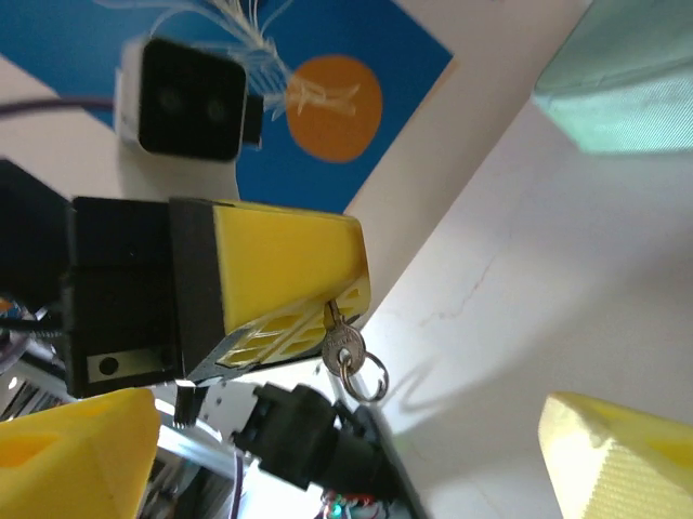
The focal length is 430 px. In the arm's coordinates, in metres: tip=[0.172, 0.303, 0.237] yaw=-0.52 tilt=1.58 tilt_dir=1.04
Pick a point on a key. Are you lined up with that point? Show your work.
Key: at (342, 345)
Going straight down, the gripper lands: below the picture
Offset right in the picture ≈ -0.002 m
Offset up in the picture ≈ 0.023 m
Picture right, in the arm's axes = (cos(yaw), sin(yaw)) = (cos(-0.52), sin(-0.52)) = (0.868, -0.497)
Picture up, in the arm's axes = (-sin(yaw), cos(yaw)) = (0.497, 0.868)
Move = offset right × picture right + offset up × picture up = -0.002 × (0.868, -0.497) + 0.023 × (0.497, 0.868) = (0.010, 0.021) m
Target = tip + move = (0.172, 0.303) + (0.010, 0.021) = (0.182, 0.324) m
Length of the move = √(0.010² + 0.021²) = 0.023 m
Lined up (within 0.02 m)? 0.023 ≥ 0.02, so no
